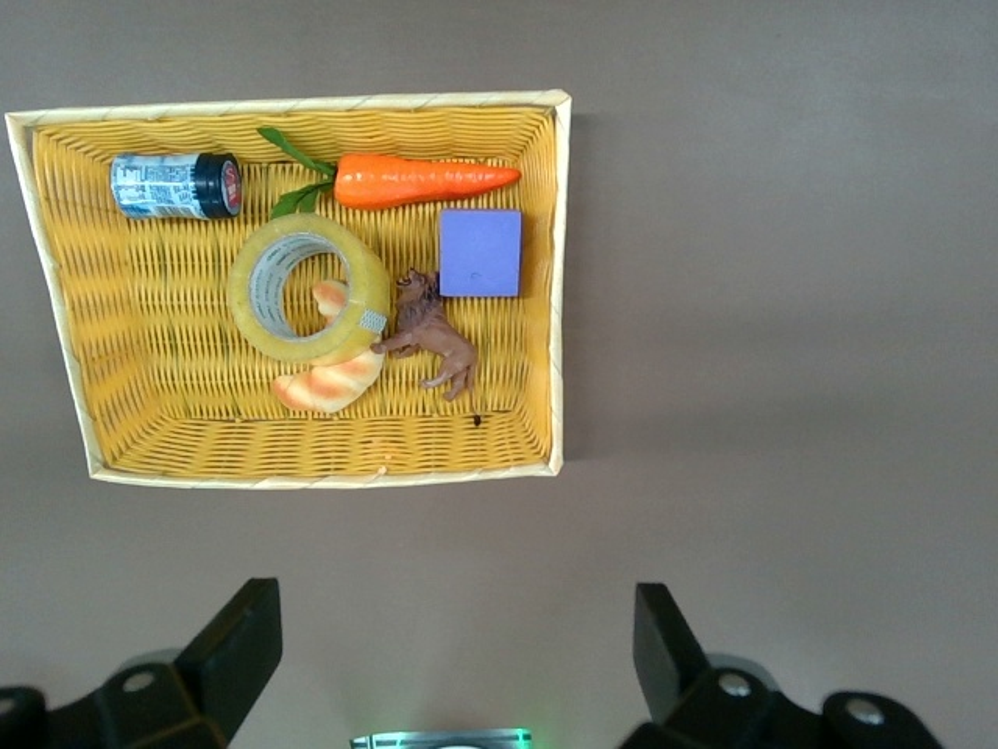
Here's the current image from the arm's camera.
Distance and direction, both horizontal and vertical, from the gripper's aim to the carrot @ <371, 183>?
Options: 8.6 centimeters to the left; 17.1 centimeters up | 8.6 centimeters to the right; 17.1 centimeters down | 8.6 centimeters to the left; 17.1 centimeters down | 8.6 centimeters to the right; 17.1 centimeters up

8.6 centimeters to the left; 17.1 centimeters up

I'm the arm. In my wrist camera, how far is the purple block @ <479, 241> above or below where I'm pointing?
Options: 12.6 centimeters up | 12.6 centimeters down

12.6 centimeters up

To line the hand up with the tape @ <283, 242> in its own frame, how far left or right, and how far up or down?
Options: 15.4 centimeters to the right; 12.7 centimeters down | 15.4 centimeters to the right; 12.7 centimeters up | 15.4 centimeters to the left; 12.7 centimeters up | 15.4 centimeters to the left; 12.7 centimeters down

15.4 centimeters to the left; 12.7 centimeters up

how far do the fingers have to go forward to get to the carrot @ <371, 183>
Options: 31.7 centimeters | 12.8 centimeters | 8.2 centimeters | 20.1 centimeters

31.7 centimeters

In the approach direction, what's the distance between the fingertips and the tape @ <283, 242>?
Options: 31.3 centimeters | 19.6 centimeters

31.3 centimeters

